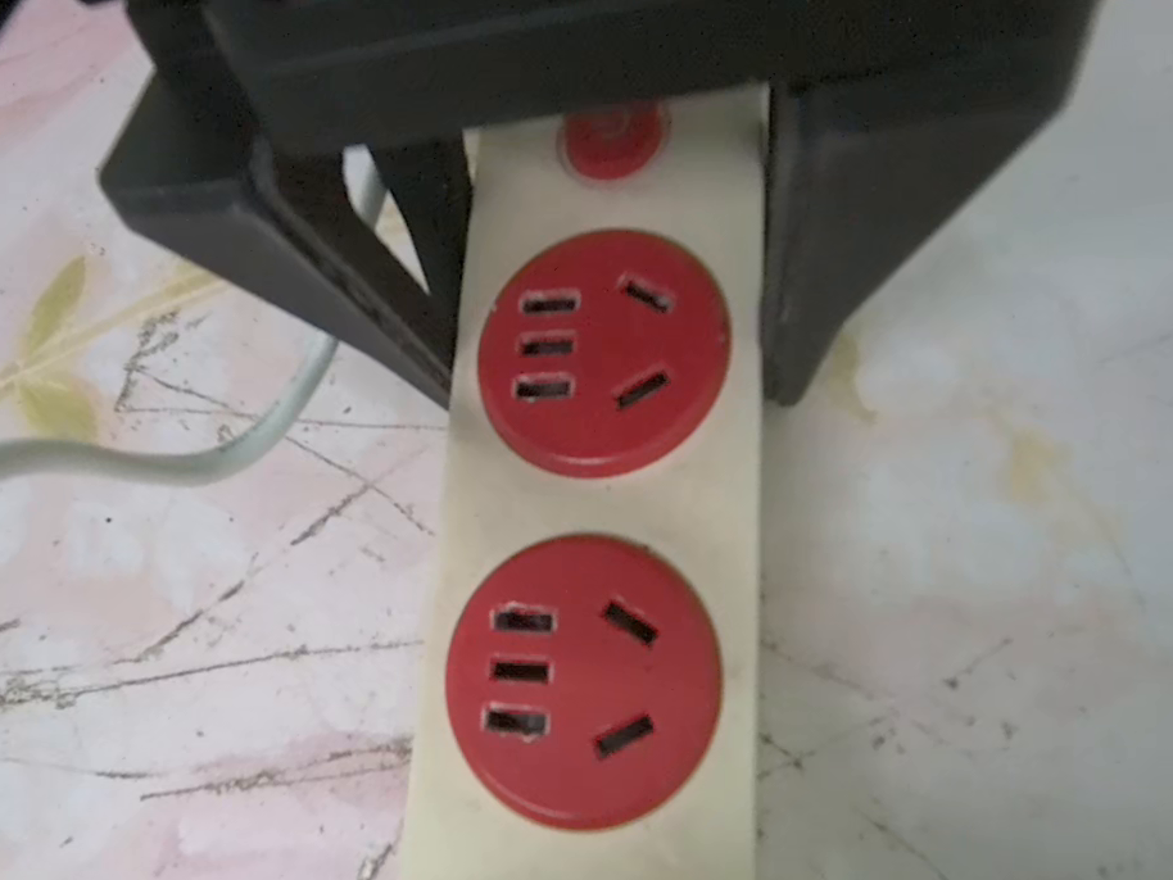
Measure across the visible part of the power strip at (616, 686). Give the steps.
Real size ≈ 4.6 cm
Opposite edges: (422, 682), (755, 689)
Apparent size = √((755 − 422)² + (689 − 682)²) = 333 px
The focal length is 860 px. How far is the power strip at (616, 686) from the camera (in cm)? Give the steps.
Distance from the camera = focal length × real size / apparent size = 860 × 4.6 / 333 = 11.9 cm
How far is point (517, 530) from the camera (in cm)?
12.8
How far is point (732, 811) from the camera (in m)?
0.11
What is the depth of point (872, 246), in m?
0.09
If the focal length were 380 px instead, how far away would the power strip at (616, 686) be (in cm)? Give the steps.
Distance from the camera = focal length × real size / apparent size = 380 × 4.6 / 333 = 5.2 cm
